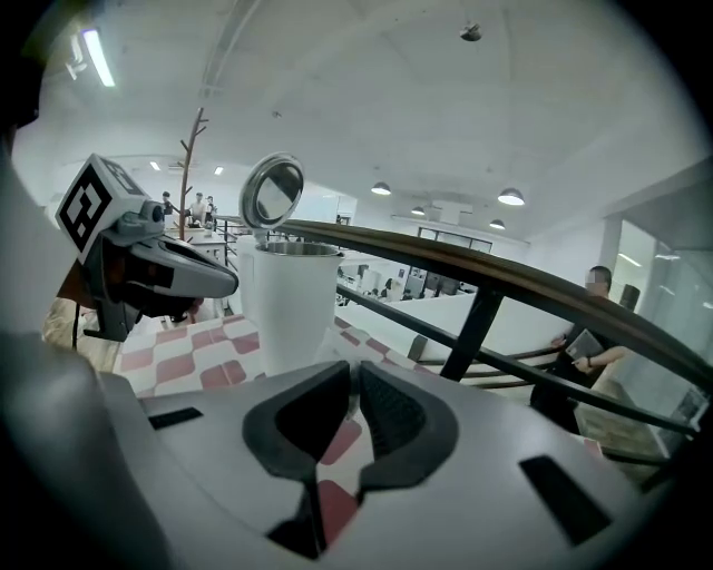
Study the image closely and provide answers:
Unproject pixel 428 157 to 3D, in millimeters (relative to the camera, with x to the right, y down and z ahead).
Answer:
(1814, -3202, 3538)

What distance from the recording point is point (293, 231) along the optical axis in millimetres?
766

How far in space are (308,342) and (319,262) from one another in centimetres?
12.5

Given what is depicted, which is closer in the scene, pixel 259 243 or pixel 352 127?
pixel 259 243

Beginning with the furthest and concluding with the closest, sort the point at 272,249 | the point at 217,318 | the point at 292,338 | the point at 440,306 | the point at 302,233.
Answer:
the point at 440,306 → the point at 302,233 → the point at 217,318 → the point at 272,249 → the point at 292,338

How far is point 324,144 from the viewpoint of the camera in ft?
11.504

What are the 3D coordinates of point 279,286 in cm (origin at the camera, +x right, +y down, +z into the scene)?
(-10.2, 0.6, 20.7)

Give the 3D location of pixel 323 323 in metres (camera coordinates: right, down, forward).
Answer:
(-0.052, 0.064, 0.254)

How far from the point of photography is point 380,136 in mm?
3227

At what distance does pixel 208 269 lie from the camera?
0.410 ft

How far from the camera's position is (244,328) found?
383mm

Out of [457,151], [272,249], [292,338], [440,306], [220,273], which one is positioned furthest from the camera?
[457,151]

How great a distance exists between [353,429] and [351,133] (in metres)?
4.906

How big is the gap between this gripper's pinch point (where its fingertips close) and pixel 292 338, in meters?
0.158

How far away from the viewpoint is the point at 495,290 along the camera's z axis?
0.311 metres

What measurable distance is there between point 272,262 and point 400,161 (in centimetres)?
528.8

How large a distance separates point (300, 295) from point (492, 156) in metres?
4.685

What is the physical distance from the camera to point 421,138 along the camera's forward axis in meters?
2.961

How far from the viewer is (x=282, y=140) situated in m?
3.040

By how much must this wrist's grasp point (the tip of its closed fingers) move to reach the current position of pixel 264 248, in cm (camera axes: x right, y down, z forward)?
(-14.2, -10.7, 14.0)

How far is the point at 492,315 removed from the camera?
32.3cm

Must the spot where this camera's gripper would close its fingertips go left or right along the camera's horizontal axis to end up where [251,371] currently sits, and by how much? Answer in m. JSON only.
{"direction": "left", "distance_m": 0.198}

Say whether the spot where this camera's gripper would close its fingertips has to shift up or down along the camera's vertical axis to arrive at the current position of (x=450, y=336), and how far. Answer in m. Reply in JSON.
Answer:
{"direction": "down", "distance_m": 0.092}

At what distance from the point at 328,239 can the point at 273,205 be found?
1.252 ft

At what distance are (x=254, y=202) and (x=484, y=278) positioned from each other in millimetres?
453

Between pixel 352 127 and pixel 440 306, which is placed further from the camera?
pixel 352 127

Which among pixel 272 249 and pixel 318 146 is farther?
pixel 318 146
